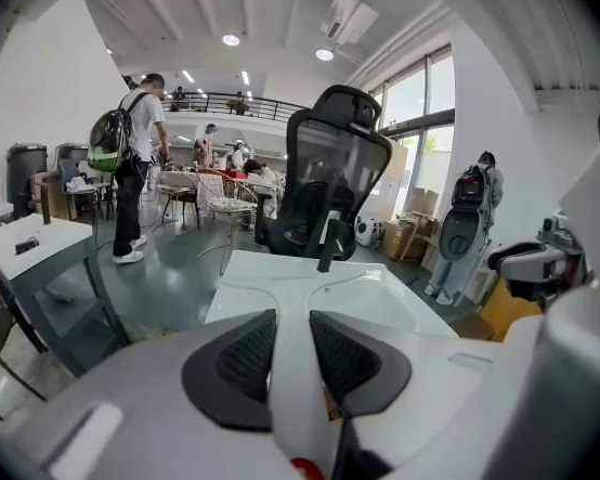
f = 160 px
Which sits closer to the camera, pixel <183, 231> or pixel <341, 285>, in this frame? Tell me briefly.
Looks like pixel <341, 285>.
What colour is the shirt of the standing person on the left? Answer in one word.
White
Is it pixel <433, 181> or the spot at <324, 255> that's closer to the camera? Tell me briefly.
The spot at <324, 255> is nearer.
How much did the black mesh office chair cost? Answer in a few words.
Can't tell from the photo.
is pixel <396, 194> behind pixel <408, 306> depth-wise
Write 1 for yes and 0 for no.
1
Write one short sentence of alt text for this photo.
A wide-angle view from a robot shows a bright, busy workspace with people, chairs and a balcony.
